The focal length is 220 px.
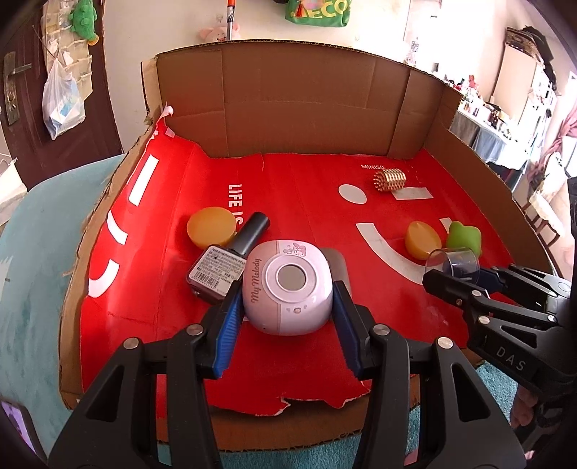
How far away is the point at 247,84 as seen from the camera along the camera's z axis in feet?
0.621

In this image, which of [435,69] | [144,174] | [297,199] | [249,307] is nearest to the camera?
[249,307]

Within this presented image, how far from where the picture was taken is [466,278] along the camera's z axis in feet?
0.407

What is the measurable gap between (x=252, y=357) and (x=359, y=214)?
0.153 meters

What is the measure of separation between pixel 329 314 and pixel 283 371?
0.047 meters

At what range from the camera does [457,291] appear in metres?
0.111

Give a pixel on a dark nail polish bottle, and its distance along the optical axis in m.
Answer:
[231,259], 0.136 m

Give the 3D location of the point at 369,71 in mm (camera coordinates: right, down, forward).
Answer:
(92, -177, 189)

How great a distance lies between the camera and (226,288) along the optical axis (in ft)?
0.403

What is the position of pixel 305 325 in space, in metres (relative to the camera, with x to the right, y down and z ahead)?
(0.009, 0.044, 0.096)

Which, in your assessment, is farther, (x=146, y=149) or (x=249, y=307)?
(x=146, y=149)

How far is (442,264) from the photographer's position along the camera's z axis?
136mm

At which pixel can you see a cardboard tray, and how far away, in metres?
(324, 202), 0.208 metres

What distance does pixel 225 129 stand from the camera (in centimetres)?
22.4

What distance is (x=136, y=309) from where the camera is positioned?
0.343 ft

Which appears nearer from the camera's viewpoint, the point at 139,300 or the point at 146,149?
the point at 139,300

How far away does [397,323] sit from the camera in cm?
13.4

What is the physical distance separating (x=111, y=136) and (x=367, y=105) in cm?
136.5

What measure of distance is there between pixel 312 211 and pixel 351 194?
2.14 inches

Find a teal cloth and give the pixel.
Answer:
[39, 253]
